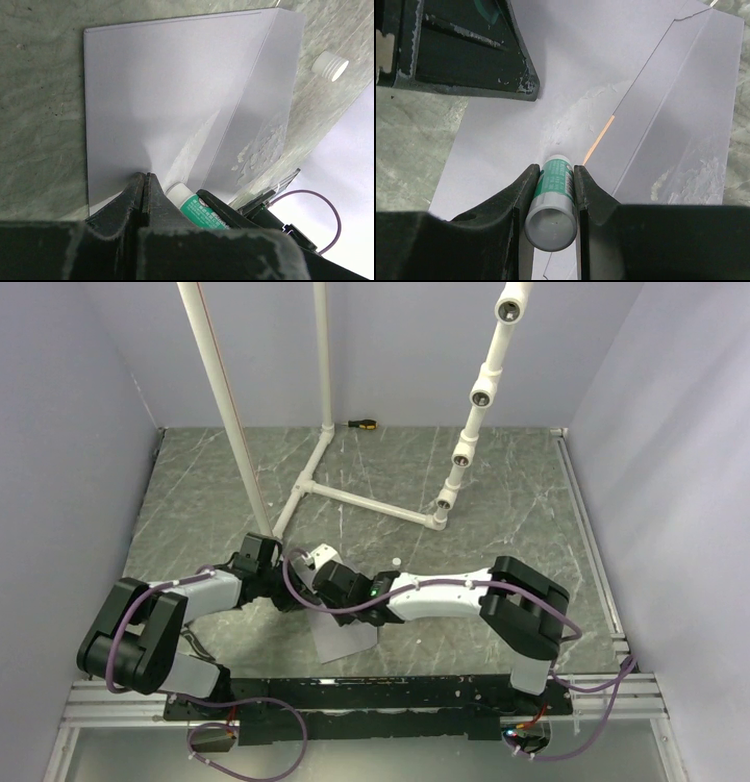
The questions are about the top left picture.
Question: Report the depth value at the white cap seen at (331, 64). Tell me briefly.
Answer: From the viewpoint of this photo, the white cap seen at (331, 64) is 22.1 centimetres away.

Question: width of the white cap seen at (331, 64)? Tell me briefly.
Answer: The white cap seen at (331, 64) is approximately 2.6 centimetres in width.

